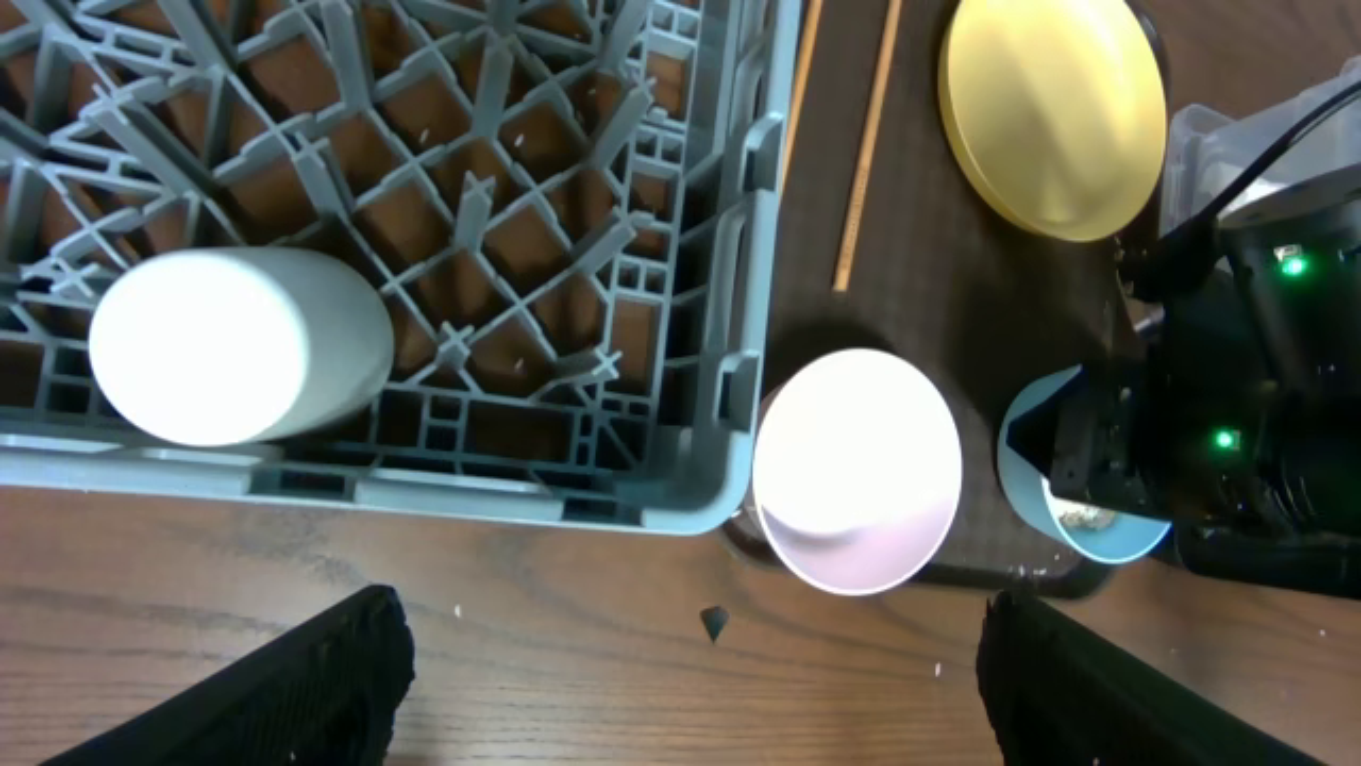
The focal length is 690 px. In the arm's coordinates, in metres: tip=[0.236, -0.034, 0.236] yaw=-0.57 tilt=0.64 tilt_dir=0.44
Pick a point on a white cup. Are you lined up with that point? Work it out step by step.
White cup: at (239, 330)
Where the gripper would land if it went straight down: (523, 512)
Gap right in the image: about -0.084 m
Gap up in the image: about 0.054 m
Image right, in the arm's axes = (cos(yaw), sin(yaw)) = (cos(-0.57), sin(-0.57)) = (0.842, -0.540)
Image up, in the arm's axes = (-sin(yaw), cos(yaw)) = (0.540, 0.842)
Move = gap right * image right + gap up * image up = -0.084 * (0.842, -0.540) + 0.054 * (0.540, 0.842) = (-0.042, 0.091) m
New position = tip + move = (0.236, -0.034) + (-0.042, 0.091) = (0.194, 0.057) m
Distance to move = sqrt((-0.042)^2 + 0.091^2) = 0.100 m
Lined up (within 0.02 m)? 0.100 >= 0.02, so no
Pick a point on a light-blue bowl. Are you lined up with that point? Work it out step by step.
Light-blue bowl: at (1117, 543)
Where the gripper would land if it went straight down: (523, 512)
Gap right in the image: about 0.345 m
Gap up in the image: about -0.036 m
Image right, in the arm's axes = (cos(yaw), sin(yaw)) = (cos(-0.57), sin(-0.57)) = (0.842, -0.540)
Image up, in the arm's axes = (-sin(yaw), cos(yaw)) = (0.540, 0.842)
Move = gap right * image right + gap up * image up = 0.345 * (0.842, -0.540) + (-0.036) * (0.540, 0.842) = (0.271, -0.217) m
New position = tip + move = (0.236, -0.034) + (0.271, -0.217) = (0.507, -0.251) m
Distance to move = sqrt(0.271^2 + (-0.217)^2) = 0.347 m
Lined up (within 0.02 m)? 0.347 >= 0.02, so no
